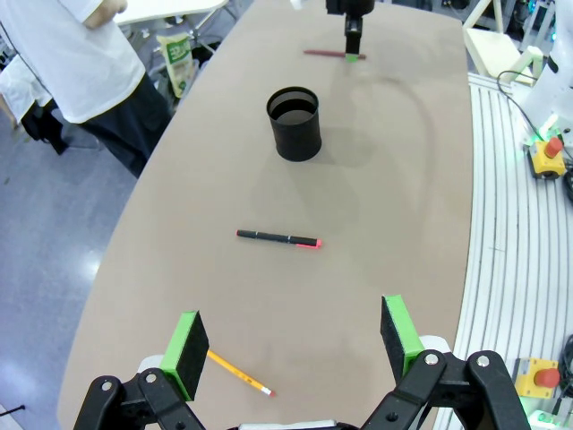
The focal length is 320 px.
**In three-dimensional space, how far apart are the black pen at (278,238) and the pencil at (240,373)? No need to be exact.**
About 8 inches.

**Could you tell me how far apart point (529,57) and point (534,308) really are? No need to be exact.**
About 28 inches.

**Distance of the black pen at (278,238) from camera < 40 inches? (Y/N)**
Y.

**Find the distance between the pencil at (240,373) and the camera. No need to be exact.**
About 17 inches.

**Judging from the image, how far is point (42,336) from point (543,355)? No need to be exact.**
About 89 inches.

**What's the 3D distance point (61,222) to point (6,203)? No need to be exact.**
About 34 inches.

